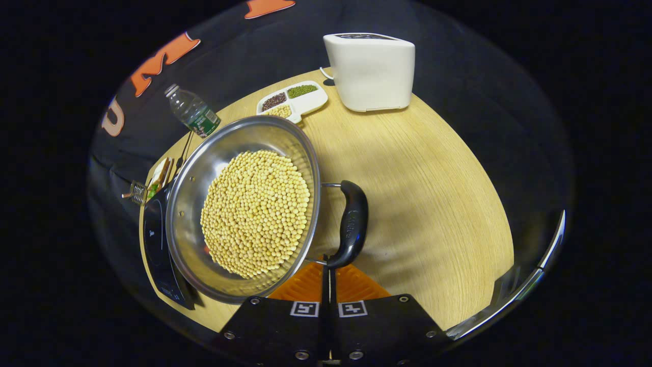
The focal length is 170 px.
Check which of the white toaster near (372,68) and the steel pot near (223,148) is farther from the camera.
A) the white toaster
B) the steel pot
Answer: B
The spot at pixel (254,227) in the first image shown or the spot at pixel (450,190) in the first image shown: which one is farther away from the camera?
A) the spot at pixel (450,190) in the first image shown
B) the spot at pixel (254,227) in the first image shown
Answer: B
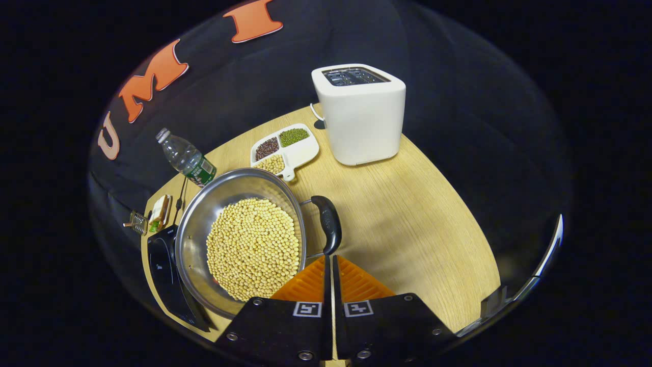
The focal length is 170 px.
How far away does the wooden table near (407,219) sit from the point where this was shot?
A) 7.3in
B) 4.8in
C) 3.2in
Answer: A
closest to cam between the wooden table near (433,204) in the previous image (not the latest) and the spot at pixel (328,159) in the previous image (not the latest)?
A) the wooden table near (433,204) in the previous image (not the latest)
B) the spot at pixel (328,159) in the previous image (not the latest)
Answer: A
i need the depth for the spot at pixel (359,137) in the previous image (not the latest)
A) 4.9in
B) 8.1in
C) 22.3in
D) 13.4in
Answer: B
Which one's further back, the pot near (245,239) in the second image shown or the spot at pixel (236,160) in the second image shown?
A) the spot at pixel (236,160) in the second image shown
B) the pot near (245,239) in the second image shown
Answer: A
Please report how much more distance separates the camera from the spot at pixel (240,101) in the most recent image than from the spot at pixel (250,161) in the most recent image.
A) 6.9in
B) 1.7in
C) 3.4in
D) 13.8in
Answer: C
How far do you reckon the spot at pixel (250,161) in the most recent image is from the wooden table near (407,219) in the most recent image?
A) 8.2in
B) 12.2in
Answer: B
